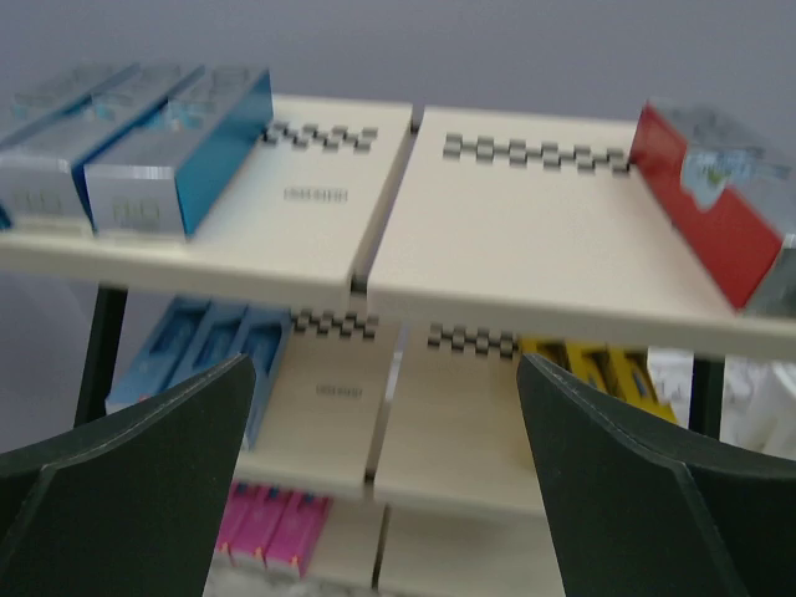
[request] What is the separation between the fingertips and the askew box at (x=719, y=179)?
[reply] 21.1 centimetres
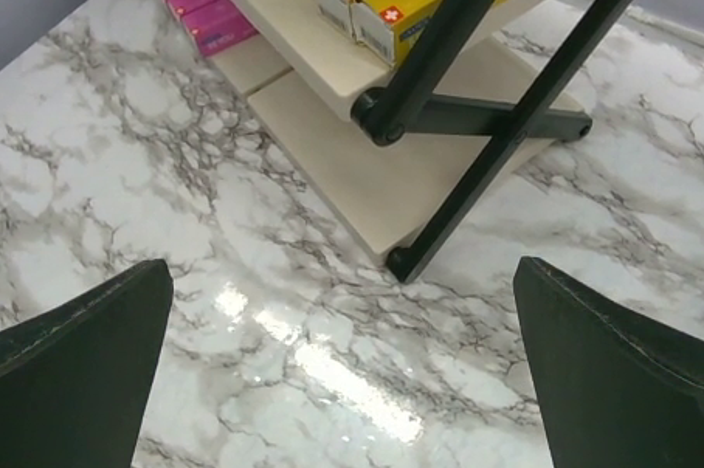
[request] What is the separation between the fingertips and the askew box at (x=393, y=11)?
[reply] 20.8 centimetres
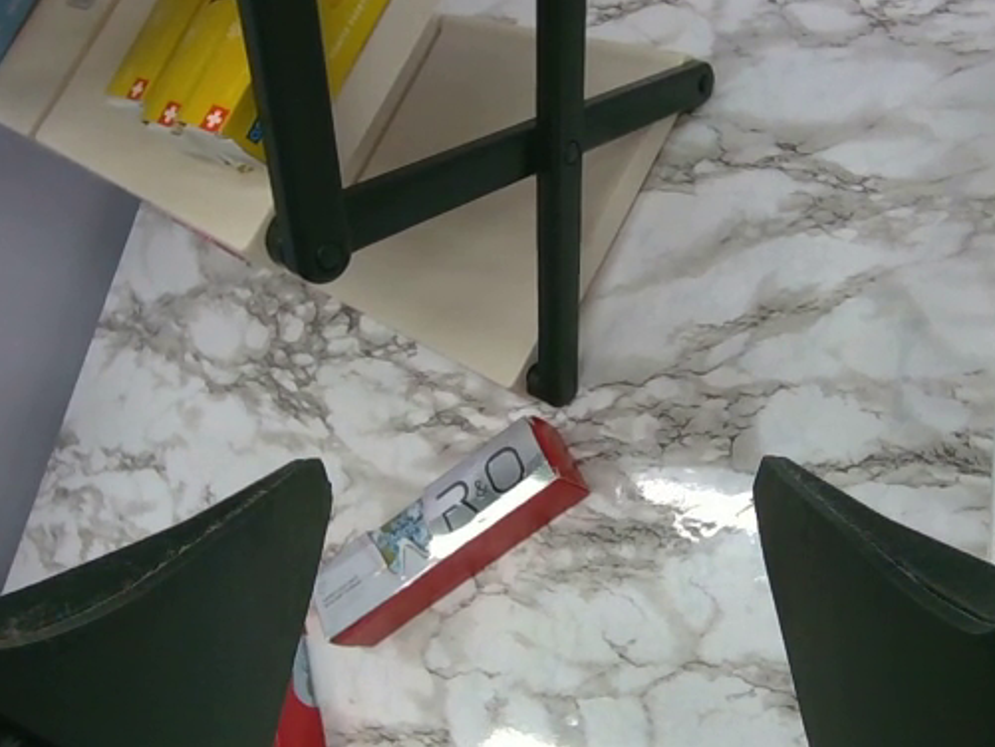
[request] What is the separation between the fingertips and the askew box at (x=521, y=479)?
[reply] 30.0 centimetres
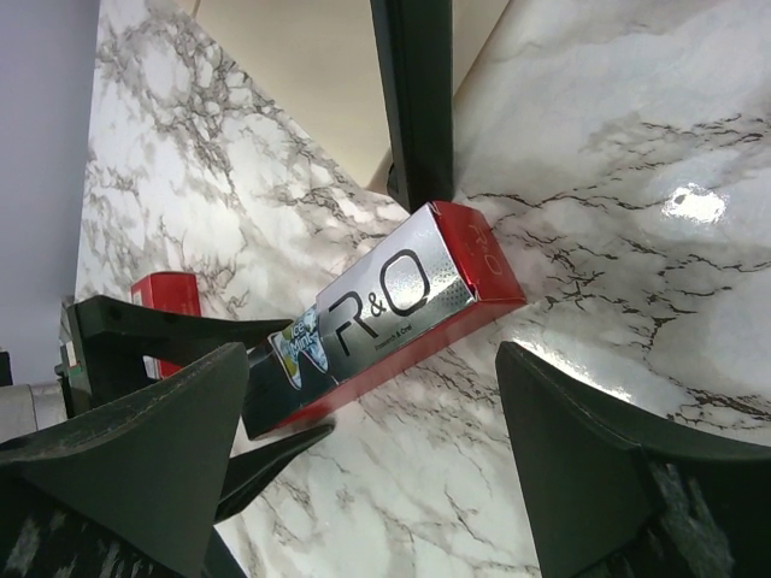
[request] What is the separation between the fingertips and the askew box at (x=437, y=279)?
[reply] 5.0 centimetres
